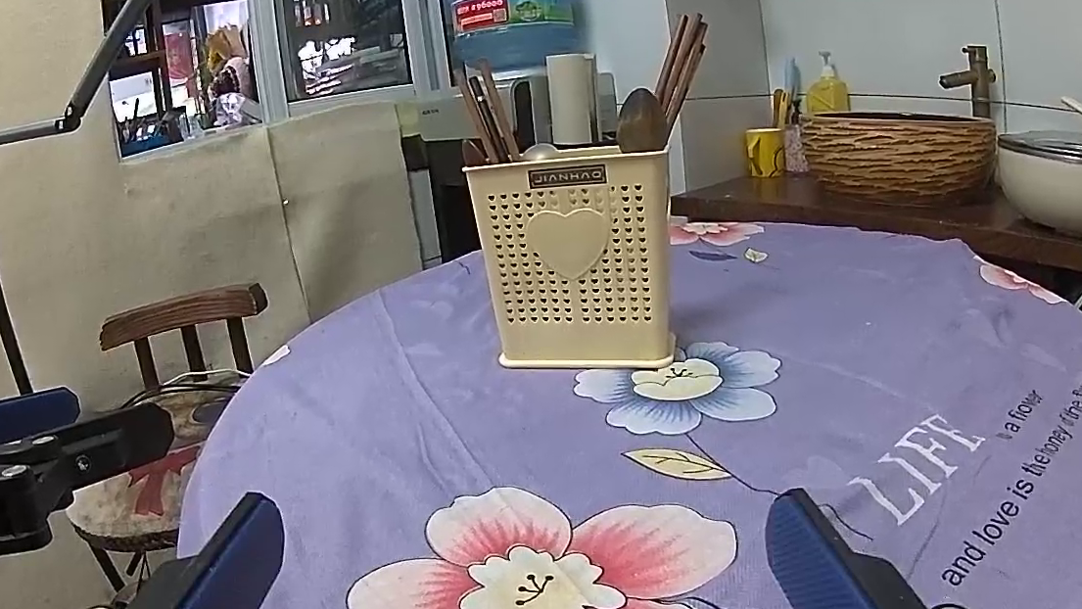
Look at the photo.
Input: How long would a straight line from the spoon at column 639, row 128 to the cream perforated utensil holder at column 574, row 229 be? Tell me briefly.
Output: approx 85 millimeters
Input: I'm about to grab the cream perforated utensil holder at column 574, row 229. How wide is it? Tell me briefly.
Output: About 133 millimeters, judging by the image.
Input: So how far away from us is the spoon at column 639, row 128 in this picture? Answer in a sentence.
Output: The depth is 400 millimeters.
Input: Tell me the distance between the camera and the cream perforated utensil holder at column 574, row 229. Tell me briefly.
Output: Estimated at 410 millimeters.
